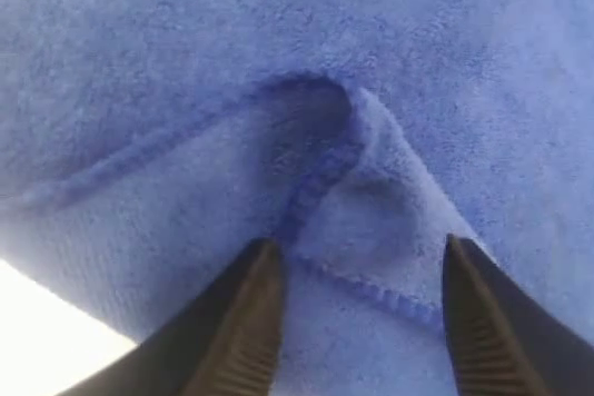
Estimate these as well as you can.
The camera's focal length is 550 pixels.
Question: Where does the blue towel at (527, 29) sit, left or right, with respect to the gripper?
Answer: From what I can see, right.

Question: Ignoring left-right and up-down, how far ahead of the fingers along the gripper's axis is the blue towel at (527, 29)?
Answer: The blue towel at (527, 29): 5 centimeters.

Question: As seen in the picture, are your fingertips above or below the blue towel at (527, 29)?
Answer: In the picture, the fingertips are below the blue towel at (527, 29).

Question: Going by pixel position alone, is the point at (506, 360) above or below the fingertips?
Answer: The point at (506, 360) appears below the fingertips in the picture.

